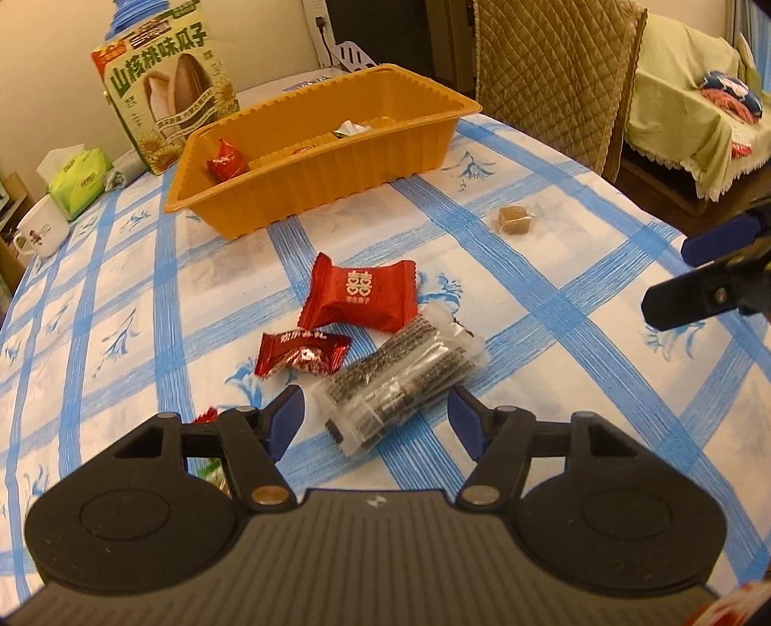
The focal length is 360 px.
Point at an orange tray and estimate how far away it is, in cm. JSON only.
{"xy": [301, 116], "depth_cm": 39.2}
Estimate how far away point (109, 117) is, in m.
0.856
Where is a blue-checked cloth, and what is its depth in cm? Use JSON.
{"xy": [151, 314], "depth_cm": 26.4}
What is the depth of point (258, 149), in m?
0.400
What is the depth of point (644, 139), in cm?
123.4
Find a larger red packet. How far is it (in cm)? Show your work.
Position in the image: (378, 298)
Edges: (310, 290), (416, 299)
Size in pixels = sqrt((416 - 310)^2 + (299 - 290)^2) = 106 px
Actual size: about 6.3 cm
Distance = focal length * actual size / size in pixels = 360 * 6.3 / 106 = 21.4 cm
